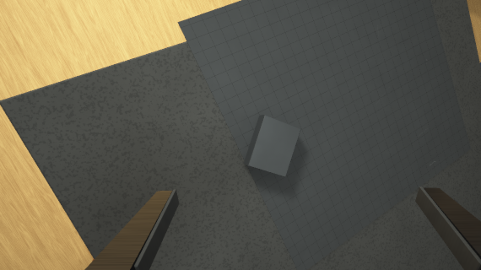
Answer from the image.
Is the box located at (272, 145) less than 50 cm from where the fingers end? (yes/no)
Yes.
By how much, and which way, is the spot at (76, 153) off to the side of the gripper? Give it in centimeters. No need to be exact.
Left by 23 cm.
how far from the spot at (196, 186) are the gripper tips right now
Give it in centimeters. No need to be exact.
Roughly 27 cm.
how far the spot at (285, 2) from gripper fingers
Give it in centimeters. No need to be exact.
Roughly 35 cm.
